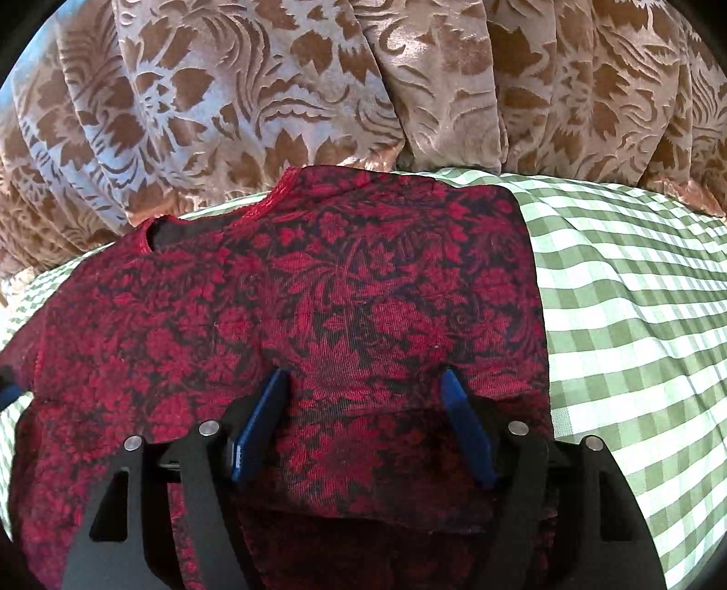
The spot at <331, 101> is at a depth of 0.228 meters.
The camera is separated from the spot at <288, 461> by 0.089 meters.
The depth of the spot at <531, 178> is 0.221 meters.
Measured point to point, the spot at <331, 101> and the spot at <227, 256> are 0.192 meters apart.
